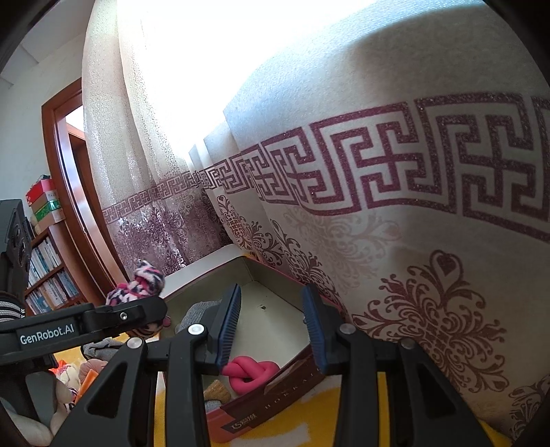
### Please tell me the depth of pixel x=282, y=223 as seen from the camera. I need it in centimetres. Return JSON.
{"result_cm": 18.6}

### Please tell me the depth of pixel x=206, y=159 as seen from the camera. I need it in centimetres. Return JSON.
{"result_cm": 41.2}

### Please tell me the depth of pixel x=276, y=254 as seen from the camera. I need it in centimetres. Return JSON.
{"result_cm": 31.5}

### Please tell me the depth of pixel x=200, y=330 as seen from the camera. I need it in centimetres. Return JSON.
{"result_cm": 7.7}

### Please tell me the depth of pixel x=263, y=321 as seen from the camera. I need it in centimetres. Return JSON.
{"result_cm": 27.5}

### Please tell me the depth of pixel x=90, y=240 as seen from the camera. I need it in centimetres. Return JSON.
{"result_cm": 113.0}

